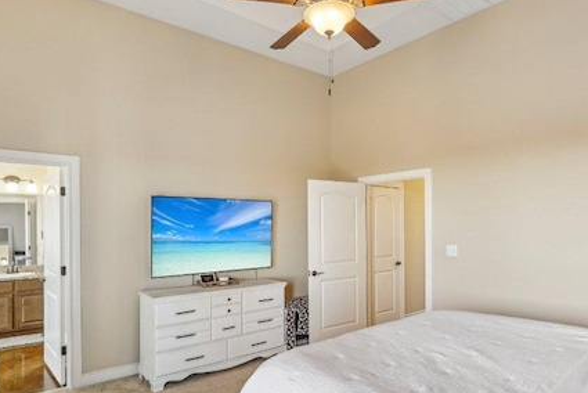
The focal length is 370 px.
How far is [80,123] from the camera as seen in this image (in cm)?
334

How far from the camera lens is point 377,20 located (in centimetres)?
387

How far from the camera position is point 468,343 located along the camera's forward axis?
6.50 feet

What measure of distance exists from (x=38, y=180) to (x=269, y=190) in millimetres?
3573

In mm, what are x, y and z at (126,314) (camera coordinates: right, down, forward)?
(-1551, 1109, 3411)

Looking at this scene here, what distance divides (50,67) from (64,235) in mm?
1416

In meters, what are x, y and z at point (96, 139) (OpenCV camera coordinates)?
(-1.75, -0.49, 3.40)

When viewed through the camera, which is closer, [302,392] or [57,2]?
[302,392]

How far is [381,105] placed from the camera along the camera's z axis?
176 inches

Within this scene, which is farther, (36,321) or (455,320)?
(36,321)

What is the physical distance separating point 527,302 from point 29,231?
6367 millimetres

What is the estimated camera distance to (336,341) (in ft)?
6.60

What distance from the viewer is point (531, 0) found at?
10.5 ft

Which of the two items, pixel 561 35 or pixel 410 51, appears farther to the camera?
pixel 410 51

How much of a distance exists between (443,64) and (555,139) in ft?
4.39

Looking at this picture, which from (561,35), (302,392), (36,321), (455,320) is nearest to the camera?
(302,392)

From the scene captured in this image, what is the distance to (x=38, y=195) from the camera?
5.59 meters

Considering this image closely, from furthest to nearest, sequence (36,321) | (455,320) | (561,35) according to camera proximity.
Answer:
(36,321), (561,35), (455,320)

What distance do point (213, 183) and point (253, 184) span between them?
0.50 m

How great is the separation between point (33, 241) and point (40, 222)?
1.14 ft

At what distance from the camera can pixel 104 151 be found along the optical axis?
3.43m

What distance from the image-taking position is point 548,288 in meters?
2.91

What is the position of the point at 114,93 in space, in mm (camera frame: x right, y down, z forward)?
(-1634, -922, 3520)
